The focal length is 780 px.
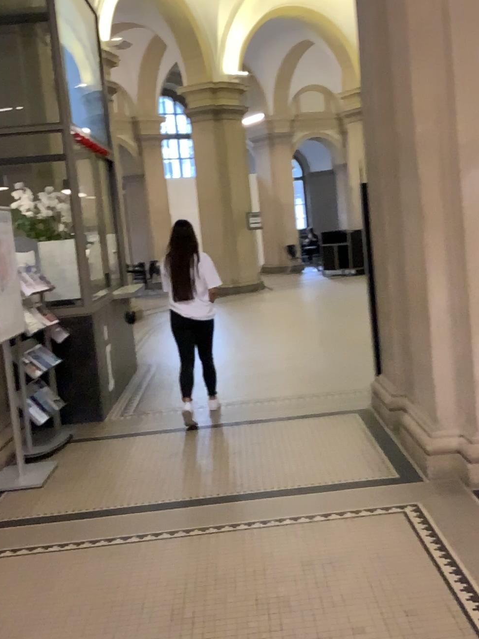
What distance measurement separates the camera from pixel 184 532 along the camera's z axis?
4.09 metres

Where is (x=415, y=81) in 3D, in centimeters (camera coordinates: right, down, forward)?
(99, -135, 436)

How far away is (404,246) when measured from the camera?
470 cm

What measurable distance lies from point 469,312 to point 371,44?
5.65 feet

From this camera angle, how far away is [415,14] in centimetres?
428

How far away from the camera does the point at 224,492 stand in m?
4.57

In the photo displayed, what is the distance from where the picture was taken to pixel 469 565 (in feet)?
11.0

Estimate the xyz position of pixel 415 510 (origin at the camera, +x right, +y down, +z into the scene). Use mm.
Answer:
(904, 979, 4036)

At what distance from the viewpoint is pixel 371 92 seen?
15.7 ft

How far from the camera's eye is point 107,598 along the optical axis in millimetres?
3458

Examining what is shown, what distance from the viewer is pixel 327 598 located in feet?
10.6

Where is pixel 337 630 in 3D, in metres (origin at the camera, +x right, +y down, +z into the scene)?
(0.37, 1.17, 2.97)

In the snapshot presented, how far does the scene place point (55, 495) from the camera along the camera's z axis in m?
4.81
